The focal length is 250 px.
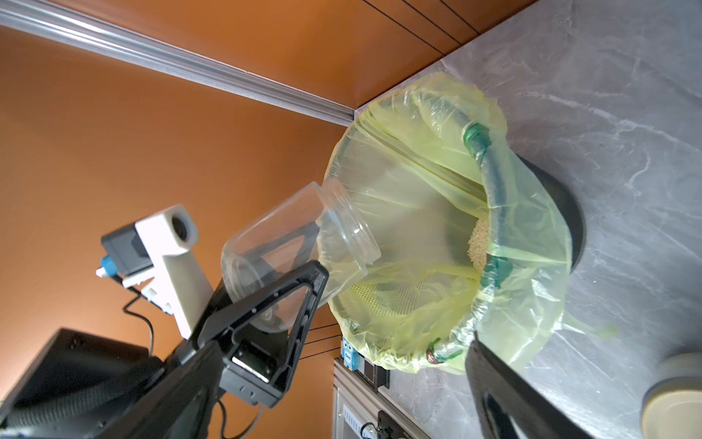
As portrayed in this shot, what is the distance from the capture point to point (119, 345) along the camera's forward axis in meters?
0.201

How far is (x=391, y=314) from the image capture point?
29.2cm

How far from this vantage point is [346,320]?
0.897 feet

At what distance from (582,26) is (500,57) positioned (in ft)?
0.333

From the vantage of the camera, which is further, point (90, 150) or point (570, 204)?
point (90, 150)

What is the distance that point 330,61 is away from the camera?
1.872ft

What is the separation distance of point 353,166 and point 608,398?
39.9cm

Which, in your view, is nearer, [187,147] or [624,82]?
[624,82]

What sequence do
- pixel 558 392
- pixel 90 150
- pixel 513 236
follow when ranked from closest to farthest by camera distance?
1. pixel 513 236
2. pixel 558 392
3. pixel 90 150

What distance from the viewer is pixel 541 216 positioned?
0.505 feet

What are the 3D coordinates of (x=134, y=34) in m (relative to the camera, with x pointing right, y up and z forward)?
(-0.423, 0.339, 0.496)

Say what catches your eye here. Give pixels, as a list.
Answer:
- tipped jar [273, 235]

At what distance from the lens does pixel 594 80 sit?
31.3 centimetres

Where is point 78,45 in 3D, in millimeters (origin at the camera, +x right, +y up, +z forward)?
(-509, 301, 471)

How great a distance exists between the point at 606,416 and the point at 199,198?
0.762 metres

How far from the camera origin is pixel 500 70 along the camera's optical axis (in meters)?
0.408

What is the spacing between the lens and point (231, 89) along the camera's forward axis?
24.36 inches

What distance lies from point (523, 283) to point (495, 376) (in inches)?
3.90
